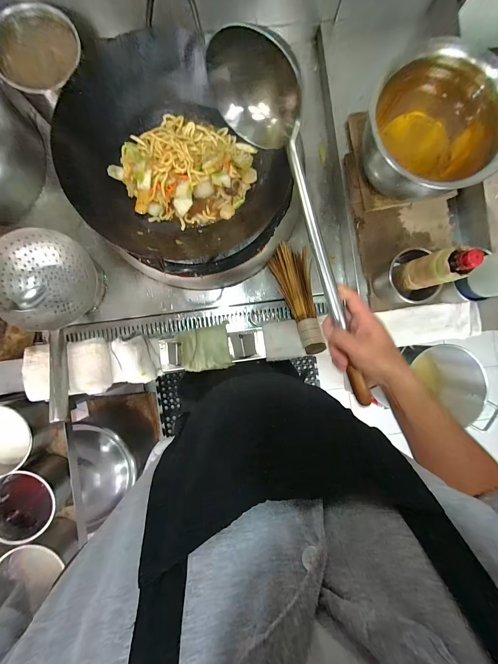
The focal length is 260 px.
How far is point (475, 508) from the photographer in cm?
19.8

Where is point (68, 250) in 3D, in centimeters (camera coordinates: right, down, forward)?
(-43.6, -19.8, 61.7)

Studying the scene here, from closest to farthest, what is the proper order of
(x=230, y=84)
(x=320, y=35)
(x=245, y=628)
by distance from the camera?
(x=245, y=628) → (x=230, y=84) → (x=320, y=35)

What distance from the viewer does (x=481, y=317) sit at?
2.038 feet

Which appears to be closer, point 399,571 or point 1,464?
point 399,571

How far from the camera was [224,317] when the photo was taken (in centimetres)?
70.1

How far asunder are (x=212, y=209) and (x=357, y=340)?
16.78 inches

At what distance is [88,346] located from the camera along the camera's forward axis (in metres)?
0.591

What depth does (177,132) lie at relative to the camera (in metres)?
0.556

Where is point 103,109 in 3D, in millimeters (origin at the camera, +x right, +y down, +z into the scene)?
(-287, -439, 504)

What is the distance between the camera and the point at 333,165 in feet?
2.308

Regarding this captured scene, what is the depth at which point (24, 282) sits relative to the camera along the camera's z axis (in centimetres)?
61.6

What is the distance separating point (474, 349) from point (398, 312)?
1204mm

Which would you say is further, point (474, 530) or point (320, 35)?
point (320, 35)

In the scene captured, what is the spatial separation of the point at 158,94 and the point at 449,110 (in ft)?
2.045

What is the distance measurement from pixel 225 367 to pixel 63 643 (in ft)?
1.533

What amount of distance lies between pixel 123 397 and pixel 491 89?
59.14 inches

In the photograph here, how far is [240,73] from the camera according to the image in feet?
1.062

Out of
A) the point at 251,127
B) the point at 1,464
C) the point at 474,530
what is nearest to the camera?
the point at 474,530

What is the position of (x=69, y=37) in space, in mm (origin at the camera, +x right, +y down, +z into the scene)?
(-390, -641, 557)

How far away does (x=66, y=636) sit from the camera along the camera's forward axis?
15.2cm

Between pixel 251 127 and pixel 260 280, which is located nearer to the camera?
pixel 251 127

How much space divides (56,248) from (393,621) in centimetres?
80.2
